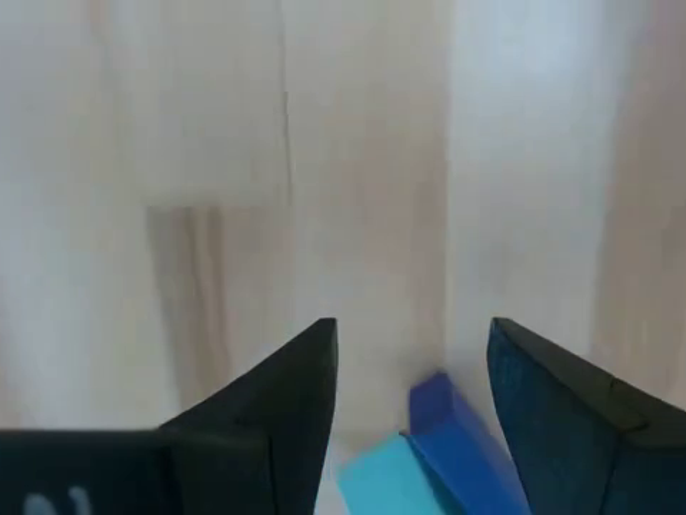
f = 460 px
<question>Can you tell if the dark blue block at x=439, y=419 is more than 27 cm away from the camera? (yes/no)</question>
<answer>no</answer>
<question>Along the viewing direction, how far away is the point at x=330, y=231 (centimetres)? Number only.</question>
<answer>13.9</answer>
<question>Distance of the light cyan block at x=382, y=479 from the lens (centimetres)? Number only.</question>
<answer>15.5</answer>
<question>What is the Euclidean distance between the point at x=235, y=136 and the light cyan block at x=382, y=479 (centimetres)? Number only.</question>
<answer>12.1</answer>
<question>Depth estimate for the point at x=483, y=349, please. Give it in centimetres. Number only.</question>
<answer>14.5</answer>
